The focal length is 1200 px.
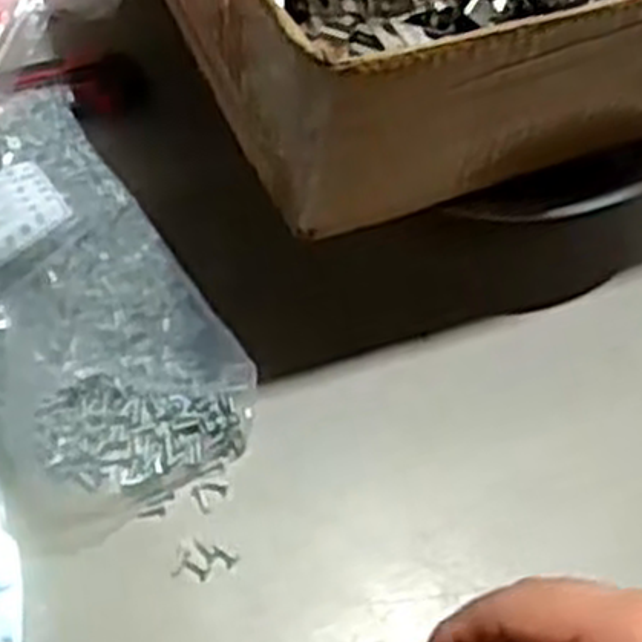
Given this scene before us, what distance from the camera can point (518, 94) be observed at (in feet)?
1.84

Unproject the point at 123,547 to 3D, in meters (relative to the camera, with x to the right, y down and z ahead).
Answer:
(-0.091, 0.104, 0.554)

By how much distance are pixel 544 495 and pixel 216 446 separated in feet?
0.53

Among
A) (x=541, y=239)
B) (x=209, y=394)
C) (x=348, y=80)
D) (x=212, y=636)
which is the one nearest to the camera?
(x=348, y=80)

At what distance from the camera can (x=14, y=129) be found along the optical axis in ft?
1.95

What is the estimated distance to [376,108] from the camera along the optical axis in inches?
19.71

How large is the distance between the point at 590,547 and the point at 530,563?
0.03m

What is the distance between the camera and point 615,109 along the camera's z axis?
602 millimetres

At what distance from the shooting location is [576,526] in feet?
1.96

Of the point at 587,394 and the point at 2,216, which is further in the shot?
the point at 587,394

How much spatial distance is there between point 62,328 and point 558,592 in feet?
0.88

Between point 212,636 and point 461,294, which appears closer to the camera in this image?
point 212,636

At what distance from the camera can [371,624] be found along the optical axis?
1.820 feet

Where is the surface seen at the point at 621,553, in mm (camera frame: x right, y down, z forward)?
(140, 108, 590)

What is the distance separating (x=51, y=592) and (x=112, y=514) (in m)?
0.04

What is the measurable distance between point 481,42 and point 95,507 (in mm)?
274

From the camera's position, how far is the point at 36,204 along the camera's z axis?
54.4 centimetres

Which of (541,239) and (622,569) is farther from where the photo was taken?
(541,239)

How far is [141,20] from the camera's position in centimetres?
73.4

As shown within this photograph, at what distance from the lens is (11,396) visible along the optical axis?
1.817 feet

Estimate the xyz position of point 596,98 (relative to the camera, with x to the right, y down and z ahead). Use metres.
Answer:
(0.134, -0.109, 0.591)

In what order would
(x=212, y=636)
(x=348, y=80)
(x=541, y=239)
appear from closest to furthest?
1. (x=348, y=80)
2. (x=212, y=636)
3. (x=541, y=239)

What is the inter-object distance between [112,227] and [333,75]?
0.17 m
